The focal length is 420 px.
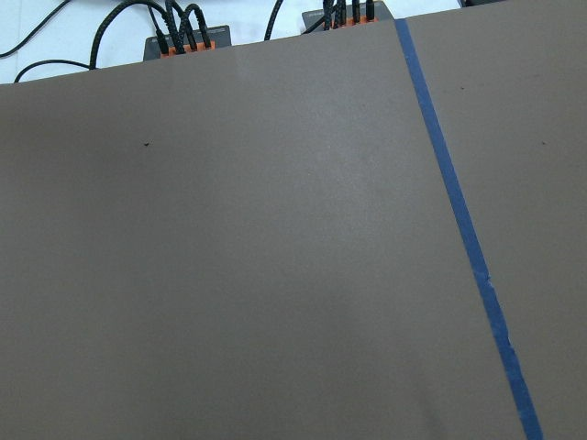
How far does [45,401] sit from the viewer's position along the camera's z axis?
0.859 ft

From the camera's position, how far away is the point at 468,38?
0.350m

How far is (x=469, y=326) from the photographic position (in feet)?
0.889

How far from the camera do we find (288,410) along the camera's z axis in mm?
257

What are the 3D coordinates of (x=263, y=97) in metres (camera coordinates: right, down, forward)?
(-0.025, -0.096, 0.337)

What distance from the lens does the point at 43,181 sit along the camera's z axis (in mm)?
316

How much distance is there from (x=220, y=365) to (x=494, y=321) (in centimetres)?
17.7

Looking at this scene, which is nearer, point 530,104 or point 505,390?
point 505,390

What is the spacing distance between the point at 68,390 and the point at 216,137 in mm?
198

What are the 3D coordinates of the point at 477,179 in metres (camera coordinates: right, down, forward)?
(0.132, -0.029, 0.306)

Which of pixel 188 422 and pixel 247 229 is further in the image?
pixel 247 229

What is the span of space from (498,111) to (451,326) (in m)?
0.171

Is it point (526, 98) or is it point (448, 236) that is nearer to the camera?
point (448, 236)

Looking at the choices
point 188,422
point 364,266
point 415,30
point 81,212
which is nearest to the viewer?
point 188,422

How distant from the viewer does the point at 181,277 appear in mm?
288

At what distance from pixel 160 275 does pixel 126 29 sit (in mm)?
333

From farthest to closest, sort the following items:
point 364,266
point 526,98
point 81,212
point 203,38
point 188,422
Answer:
point 203,38
point 526,98
point 81,212
point 364,266
point 188,422

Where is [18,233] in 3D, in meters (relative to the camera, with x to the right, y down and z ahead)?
(-0.197, 0.010, 0.302)

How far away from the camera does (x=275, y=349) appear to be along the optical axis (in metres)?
0.270

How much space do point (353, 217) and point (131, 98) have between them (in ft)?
0.660

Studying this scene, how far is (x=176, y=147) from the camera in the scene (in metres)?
0.323

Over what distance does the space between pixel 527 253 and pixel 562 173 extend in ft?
0.228

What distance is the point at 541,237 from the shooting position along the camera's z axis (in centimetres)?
29.0
